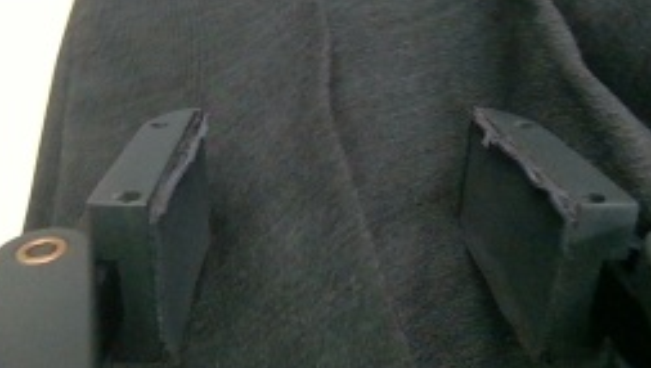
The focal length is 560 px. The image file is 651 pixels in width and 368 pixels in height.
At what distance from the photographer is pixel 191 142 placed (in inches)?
3.78

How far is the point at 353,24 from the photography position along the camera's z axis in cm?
15.6

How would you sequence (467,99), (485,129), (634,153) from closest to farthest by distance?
1. (485,129)
2. (634,153)
3. (467,99)

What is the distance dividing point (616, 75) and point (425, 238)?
6.5cm

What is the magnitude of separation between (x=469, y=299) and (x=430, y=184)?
29 millimetres

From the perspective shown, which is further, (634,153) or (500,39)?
(500,39)

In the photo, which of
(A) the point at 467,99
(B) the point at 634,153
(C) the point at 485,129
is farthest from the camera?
(A) the point at 467,99

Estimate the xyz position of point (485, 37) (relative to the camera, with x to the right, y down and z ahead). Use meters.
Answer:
(0.043, -0.039, 0.150)

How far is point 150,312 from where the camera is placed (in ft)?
0.256

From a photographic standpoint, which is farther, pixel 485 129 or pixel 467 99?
pixel 467 99

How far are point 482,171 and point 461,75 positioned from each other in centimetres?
5.2

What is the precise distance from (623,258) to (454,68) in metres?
0.080

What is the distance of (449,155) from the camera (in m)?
0.134

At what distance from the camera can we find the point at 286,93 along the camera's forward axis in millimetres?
144

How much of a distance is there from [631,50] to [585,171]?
72mm

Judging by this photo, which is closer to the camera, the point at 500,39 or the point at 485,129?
the point at 485,129

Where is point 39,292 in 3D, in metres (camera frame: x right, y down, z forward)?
(-0.034, 0.013, 0.064)

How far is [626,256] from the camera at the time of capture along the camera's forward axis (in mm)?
78

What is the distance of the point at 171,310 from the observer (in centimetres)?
8.2

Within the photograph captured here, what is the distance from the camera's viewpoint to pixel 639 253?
0.077 metres

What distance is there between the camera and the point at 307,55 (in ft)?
0.486

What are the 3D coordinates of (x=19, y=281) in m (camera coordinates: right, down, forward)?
(-0.037, 0.012, 0.066)

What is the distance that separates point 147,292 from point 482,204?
0.059 metres
